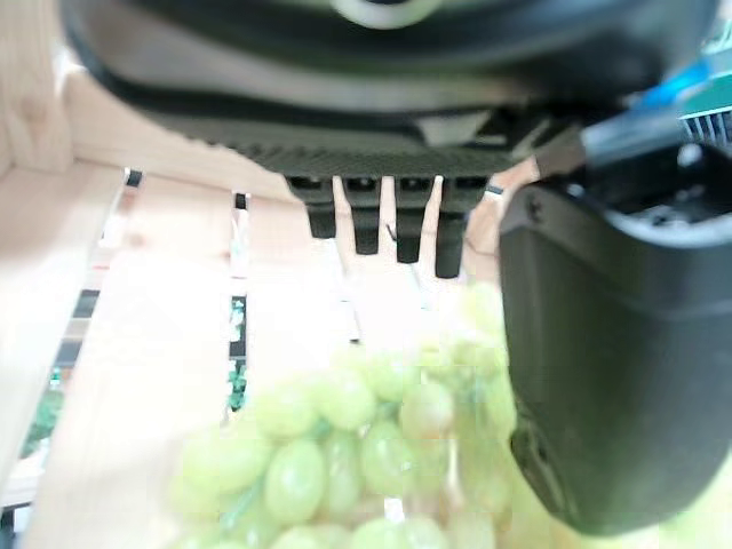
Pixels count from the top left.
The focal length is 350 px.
Is it more than 0.12 m from the camera to the surface at x=111, y=196? Reply YES or NO.
Answer:
YES
How far apart, point to point, are the surface at x=295, y=347 and the surface at x=122, y=381 (m)? Just the number.
Answer:
0.080
What distance separates the surface at x=216, y=235 from the camera (m)? Just the number.
Answer:
0.233
Which one's further back, the surface at x=295, y=347 or the surface at x=480, y=275?
Answer:
surface at x=480, y=275
Could you estimate how far the surface at x=46, y=25 is from the camera (m)? Just the number.
Answer:
0.170
Out of the surface at x=122, y=381 and the surface at x=189, y=252, which is closer in?
Answer:
surface at x=122, y=381
Distance, the surface at x=480, y=275 to the surface at x=216, y=235 (m)? Just the number.
Answer:
0.231
